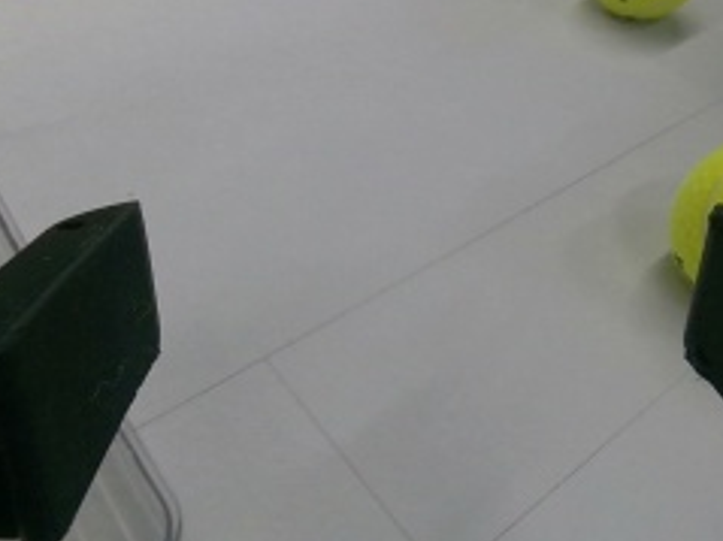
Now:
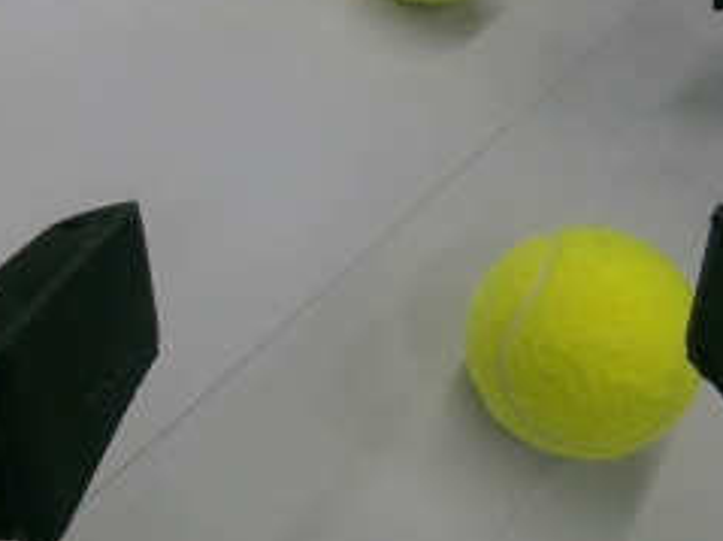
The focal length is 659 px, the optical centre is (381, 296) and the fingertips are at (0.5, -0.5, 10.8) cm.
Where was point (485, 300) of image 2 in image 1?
[692, 180]
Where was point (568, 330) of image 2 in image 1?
out of view
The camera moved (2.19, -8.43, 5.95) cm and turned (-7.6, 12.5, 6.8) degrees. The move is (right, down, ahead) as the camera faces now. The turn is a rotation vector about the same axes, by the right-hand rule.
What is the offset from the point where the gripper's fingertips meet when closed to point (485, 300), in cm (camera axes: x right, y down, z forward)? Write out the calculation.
Match in image 1: (692, 180)
Lens distortion: small
With the camera's turn undone = (692, 180) rotated by (7.6, -12.5, -6.8) degrees = (518, 72)
Shift in y = 72 − 300 = -228 px
Pixels from centre = 72 − 296 = -224 px
Depth = (focal length × move down − pixels from centre × move ahead) / shift = (659 × (-8.43) − (-224) × 5.95) / (-228) = (-5555.37 − (-1332.8)) / (-228) = -4222.57 / (-228) = 18.5 cm
Right of the camera = (x − centre x) × depth / focal length = (485 − 381) × 18.5 / 659 = 2.9 cm
Down from the camera = (y − centre y) × depth / focal length = (300 − 296) × 18.5 / 659 = 0.1 cm
Offset = (right, down, depth) − fingertips = (2.9, 0.1, 18.5) − (0.5, -0.5, 10.8) = (2.4, 0.6, 7.7) cm
Between the fingers? no
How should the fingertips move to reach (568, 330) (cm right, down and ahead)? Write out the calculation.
Match in image 1: out of view, so can't triangulate
Depth ≈ 16.3 cm
Right of the camera = (x − centre x) × depth / focal length = (568 − 381) × 16.3 / 659 = 4.6 cm
Down from the camera = (y − centre y) × depth / focal length = (330 − 296) × 16.3 / 659 = 0.8 cm
Offset = (right, down, depth) − fingertips = (4.6, 0.8, 16.3) − (0.5, -0.5, 10.8) = (4.1, 1.3, 5.5) cm
Between the fingers? no
